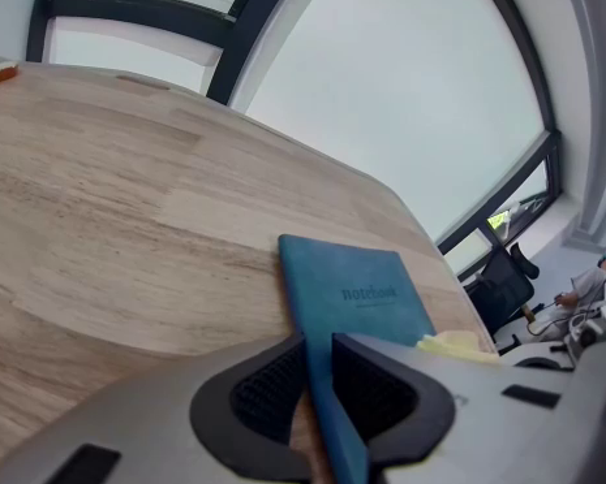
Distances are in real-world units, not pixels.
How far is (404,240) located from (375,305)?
211mm

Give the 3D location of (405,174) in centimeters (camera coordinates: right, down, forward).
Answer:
(53.1, -34.9, 91.3)

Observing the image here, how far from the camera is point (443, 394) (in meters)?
0.044

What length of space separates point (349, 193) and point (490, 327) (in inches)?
50.41

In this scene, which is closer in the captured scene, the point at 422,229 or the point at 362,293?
the point at 362,293

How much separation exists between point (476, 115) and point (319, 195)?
42.61 inches

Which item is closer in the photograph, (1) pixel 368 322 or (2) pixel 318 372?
(2) pixel 318 372

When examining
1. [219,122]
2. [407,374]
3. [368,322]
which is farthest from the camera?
[219,122]

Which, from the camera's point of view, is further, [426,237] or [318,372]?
[426,237]

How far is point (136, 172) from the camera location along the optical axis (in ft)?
0.424

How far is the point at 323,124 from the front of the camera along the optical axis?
2.364ft

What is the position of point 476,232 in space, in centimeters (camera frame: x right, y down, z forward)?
(140.4, -7.4, 127.2)

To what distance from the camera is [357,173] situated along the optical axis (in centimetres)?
46.2

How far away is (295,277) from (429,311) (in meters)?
0.185

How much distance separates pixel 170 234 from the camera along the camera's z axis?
115mm

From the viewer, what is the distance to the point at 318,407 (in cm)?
10.2

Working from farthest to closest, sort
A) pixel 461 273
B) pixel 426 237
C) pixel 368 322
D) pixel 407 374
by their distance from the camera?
pixel 461 273 > pixel 426 237 > pixel 368 322 > pixel 407 374

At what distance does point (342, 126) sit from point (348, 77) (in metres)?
0.197

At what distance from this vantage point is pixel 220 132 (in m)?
0.247

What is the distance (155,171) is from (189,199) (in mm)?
46

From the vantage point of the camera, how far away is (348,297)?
143mm

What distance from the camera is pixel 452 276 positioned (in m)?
0.341

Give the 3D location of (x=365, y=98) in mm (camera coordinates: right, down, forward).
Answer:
(239, -567, 645)
